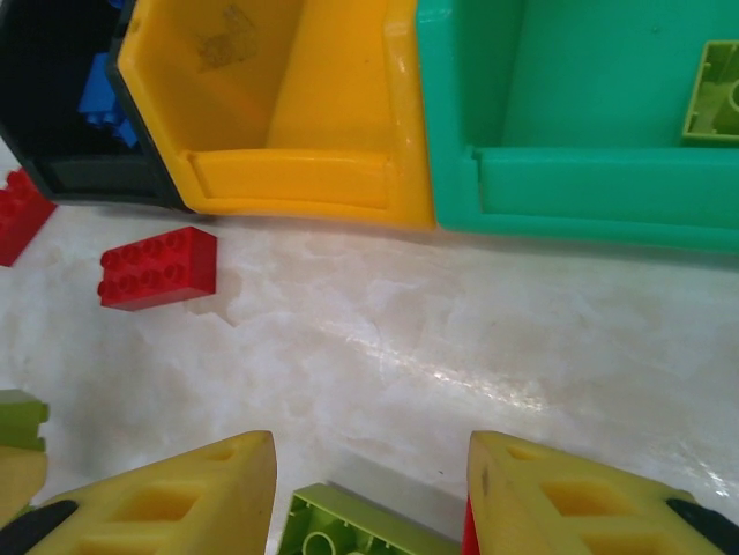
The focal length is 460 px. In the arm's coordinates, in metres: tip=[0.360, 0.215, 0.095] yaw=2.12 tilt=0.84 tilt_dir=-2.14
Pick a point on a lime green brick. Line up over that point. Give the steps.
Lime green brick: pixel (329, 520)
Going straight down, the gripper lands at: (472, 437)
Offset right in the image ~ -0.051 m
Offset up in the image ~ -0.029 m
Image right, in the arm's axes = (cos(yaw), sin(yaw)) = (cos(2.12), sin(2.12)) = (-0.522, 0.853)
Image up, in the arm's axes = (-sin(yaw), cos(yaw)) = (-0.853, -0.522)
Move = offset right * image right + offset up * image up = -0.051 * (-0.522, 0.853) + (-0.029) * (-0.853, -0.522) = (0.051, -0.028) m
New position = tip + move = (0.360, 0.215) + (0.051, -0.028) = (0.411, 0.187) m
Distance to move = sqrt(0.051**2 + (-0.028)**2) = 0.058 m
Lined up before moving (within 0.02 m)? 0.058 >= 0.02, so no
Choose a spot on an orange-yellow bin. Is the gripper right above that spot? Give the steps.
Orange-yellow bin: pixel (281, 106)
Going straight down, the gripper lands at: (472, 437)
Offset right in the image ~ -0.087 m
Offset up in the image ~ 0.163 m
Image right, in the arm's axes = (cos(yaw), sin(yaw)) = (cos(2.12), sin(2.12)) = (-0.522, 0.853)
Image up, in the arm's axes = (-sin(yaw), cos(yaw)) = (-0.853, -0.522)
Move = offset right * image right + offset up * image up = -0.087 * (-0.522, 0.853) + 0.163 * (-0.853, -0.522) = (-0.094, -0.159) m
New position = tip + move = (0.360, 0.215) + (-0.094, -0.159) = (0.266, 0.056) m
Distance to move = sqrt((-0.094)**2 + (-0.159)**2) = 0.185 m
Lined up (within 0.02 m)? 0.185 >= 0.02, so no
